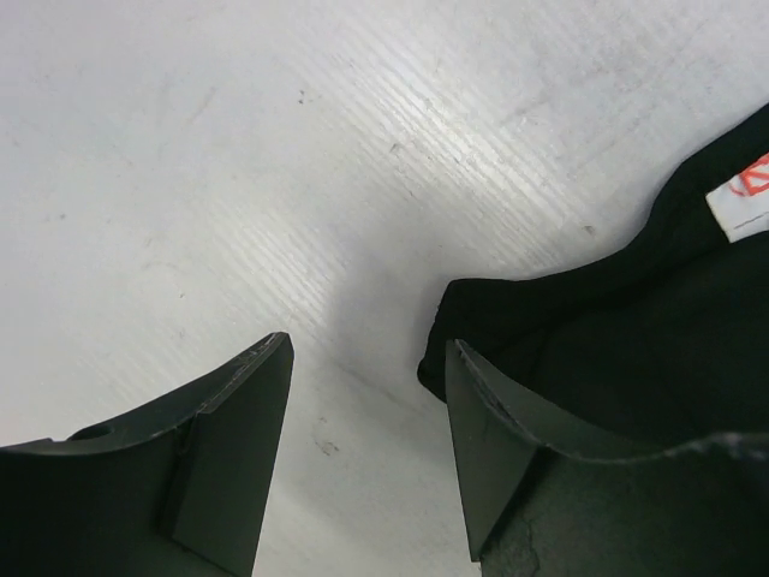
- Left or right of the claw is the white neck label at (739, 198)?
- Right.
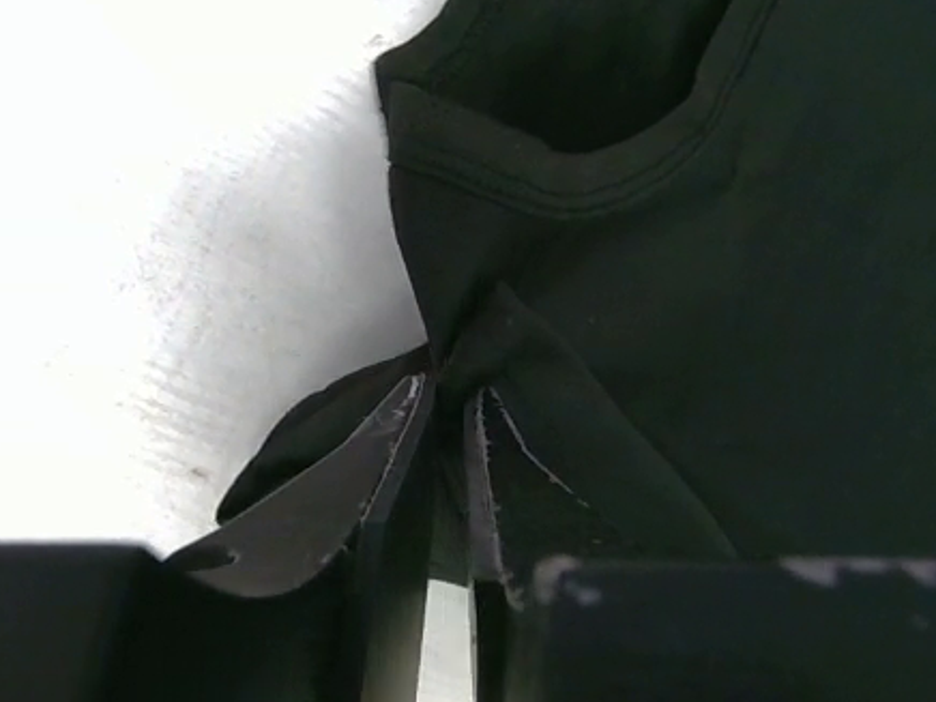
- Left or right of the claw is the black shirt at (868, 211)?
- Right.
